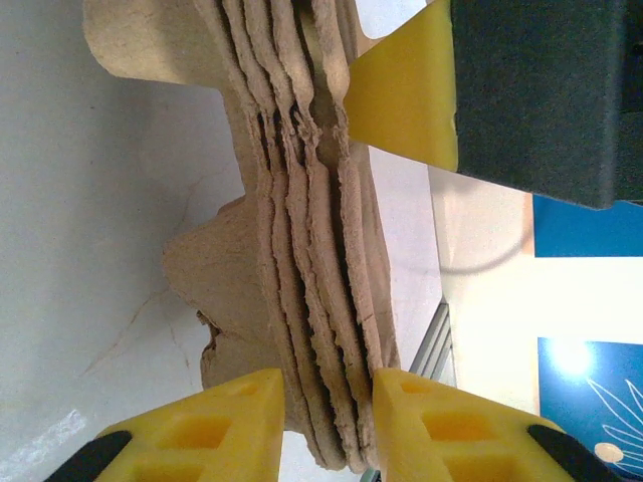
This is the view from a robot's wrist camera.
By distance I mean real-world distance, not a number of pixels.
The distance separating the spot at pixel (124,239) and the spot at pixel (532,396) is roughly 65.9 centimeters.
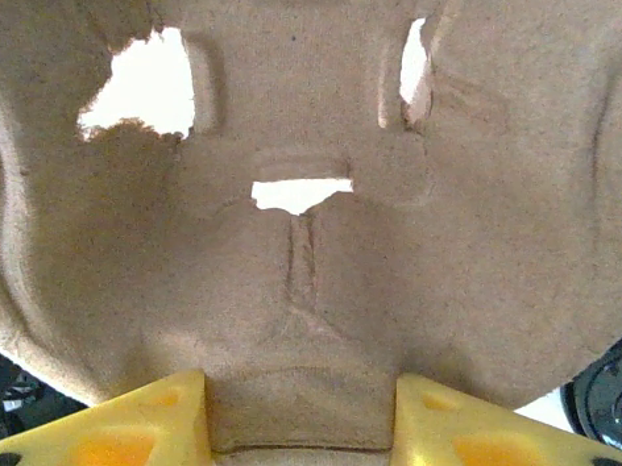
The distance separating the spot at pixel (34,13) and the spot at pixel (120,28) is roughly 1.5 centimeters.
